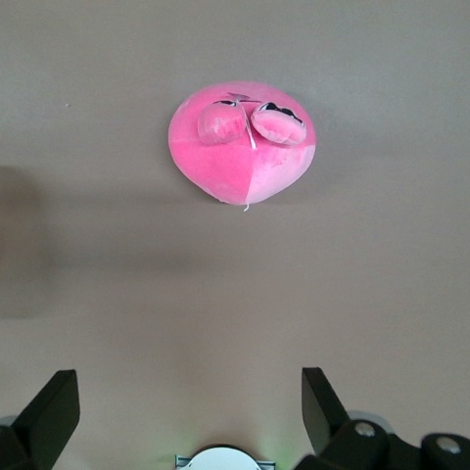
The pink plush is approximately 0.156 meters in width.
